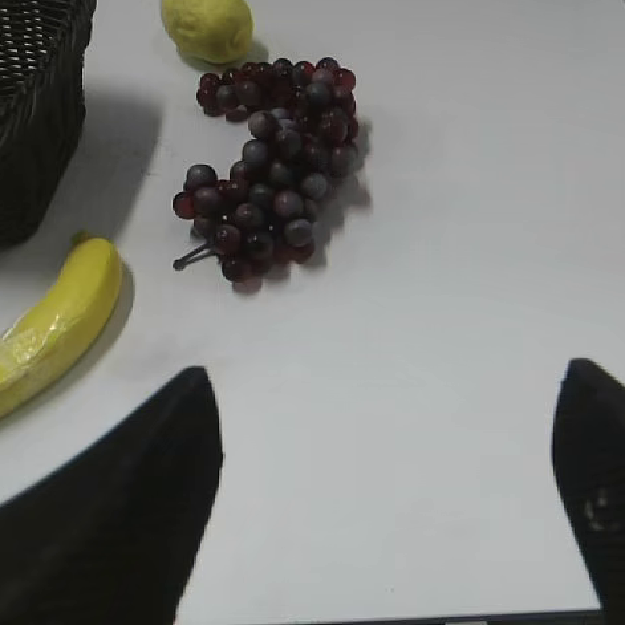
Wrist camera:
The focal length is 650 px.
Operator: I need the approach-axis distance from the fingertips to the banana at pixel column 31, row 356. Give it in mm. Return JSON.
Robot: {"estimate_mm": 193}
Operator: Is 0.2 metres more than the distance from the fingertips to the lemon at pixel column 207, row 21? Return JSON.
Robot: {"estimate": false}
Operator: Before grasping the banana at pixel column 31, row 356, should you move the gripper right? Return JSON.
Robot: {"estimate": false}
